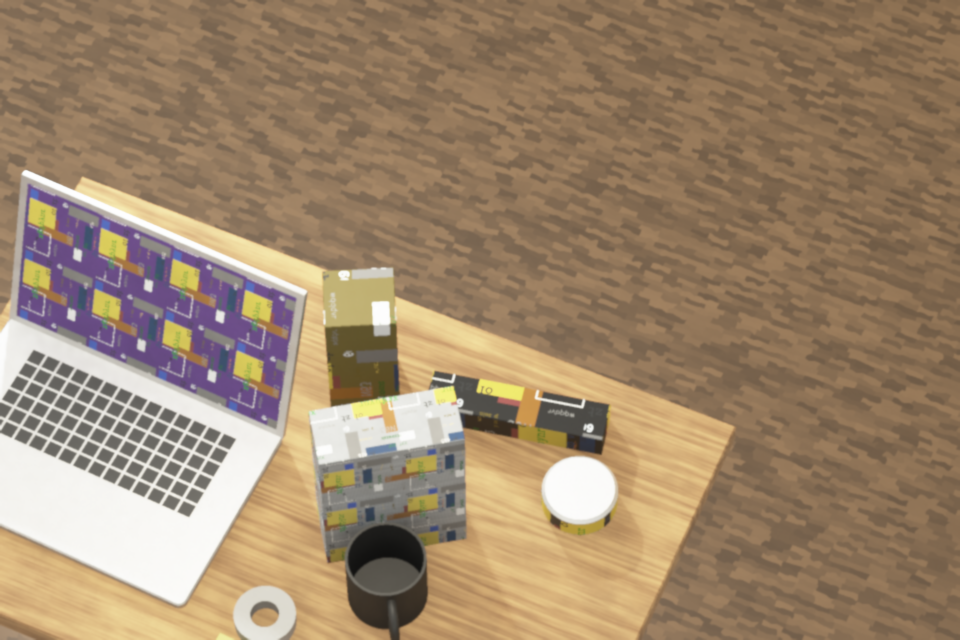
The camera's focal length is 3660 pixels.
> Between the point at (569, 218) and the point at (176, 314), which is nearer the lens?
the point at (176, 314)
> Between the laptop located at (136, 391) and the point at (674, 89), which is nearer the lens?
the laptop located at (136, 391)
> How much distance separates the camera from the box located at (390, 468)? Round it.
approximately 3.9 metres
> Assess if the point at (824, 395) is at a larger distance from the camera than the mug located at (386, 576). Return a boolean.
true
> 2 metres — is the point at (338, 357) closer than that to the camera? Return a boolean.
false
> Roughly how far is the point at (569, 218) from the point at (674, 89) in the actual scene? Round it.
approximately 0.3 metres
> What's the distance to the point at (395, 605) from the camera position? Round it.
approximately 3.9 metres
